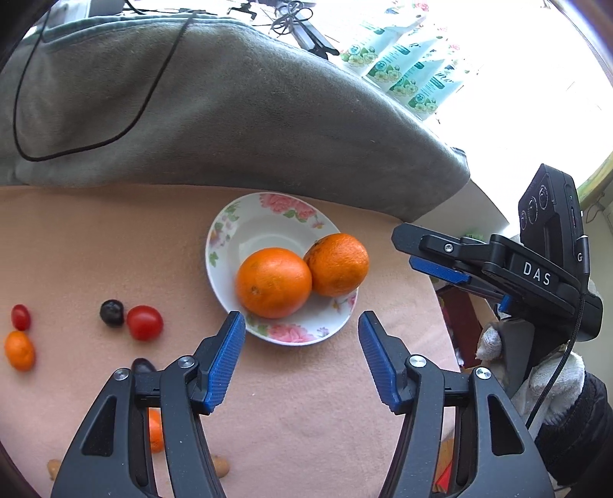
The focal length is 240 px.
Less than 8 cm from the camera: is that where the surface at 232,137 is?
No.

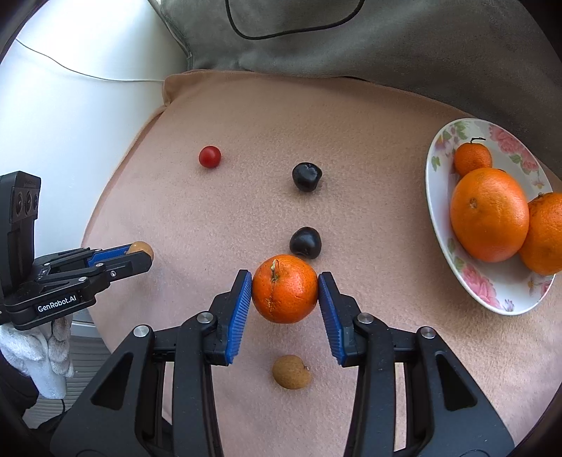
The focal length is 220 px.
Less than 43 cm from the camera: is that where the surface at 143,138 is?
Yes.

